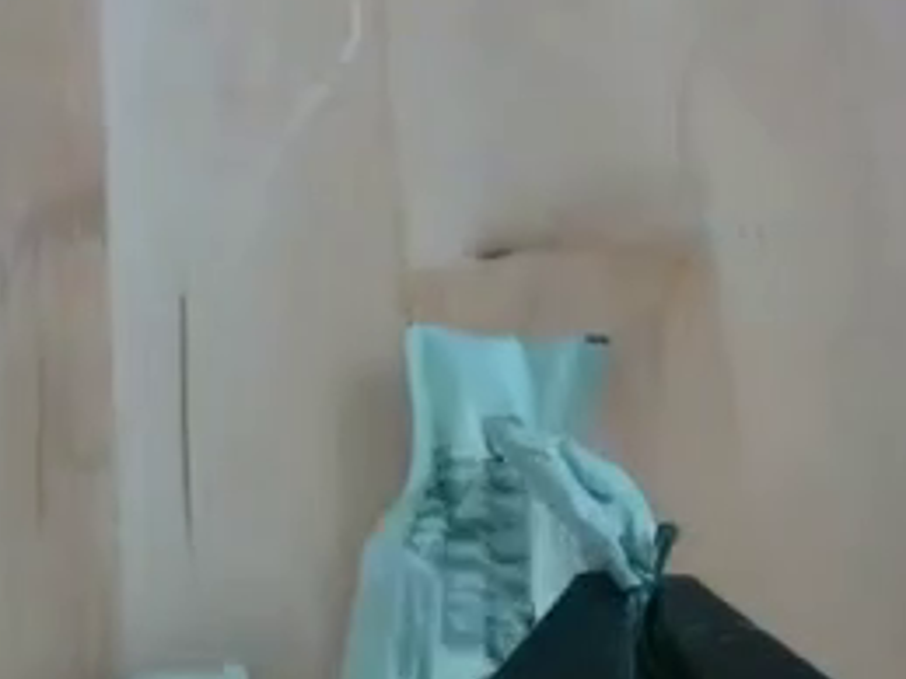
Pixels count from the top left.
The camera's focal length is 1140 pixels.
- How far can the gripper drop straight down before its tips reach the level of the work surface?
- 41 mm
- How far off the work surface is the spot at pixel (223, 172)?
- 0 mm
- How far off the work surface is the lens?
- 152 mm
